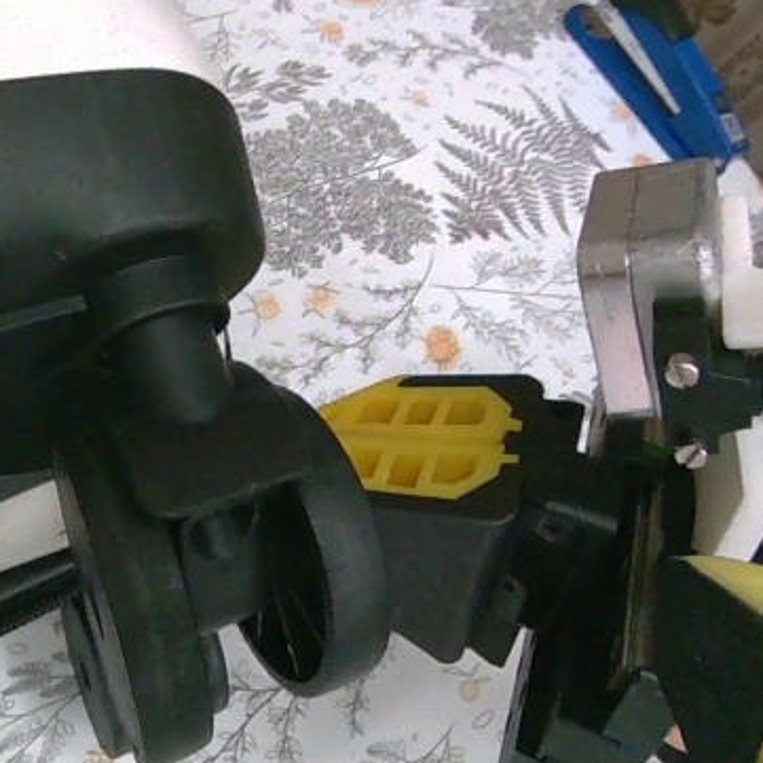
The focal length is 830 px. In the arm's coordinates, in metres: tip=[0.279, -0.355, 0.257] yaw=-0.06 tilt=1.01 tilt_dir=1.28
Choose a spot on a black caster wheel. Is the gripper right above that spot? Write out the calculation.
Black caster wheel: pixel (318, 635)
Spot straight below the gripper: (210, 646)
Offset right in the picture ≈ 0.020 m
Offset up in the picture ≈ 0.003 m
Picture right, in the arm's axes = (cos(yaw), sin(yaw)) = (cos(-0.06), sin(-0.06)) = (0.998, -0.060)
Picture up, in the arm's axes = (-sin(yaw), cos(yaw)) = (0.060, 0.998)
Move = offset right × picture right + offset up × picture up = 0.020 × (0.998, -0.060) + 0.003 × (0.060, 0.998) = (0.020, 0.002) m
New position = tip + move = (0.279, -0.355) + (0.020, 0.002) = (0.299, -0.353) m
Length of the move = √(0.020² + 0.002²) = 0.02010 m
Lined up (within 0.02 m)? 0.02010 ≥ 0.02, so no
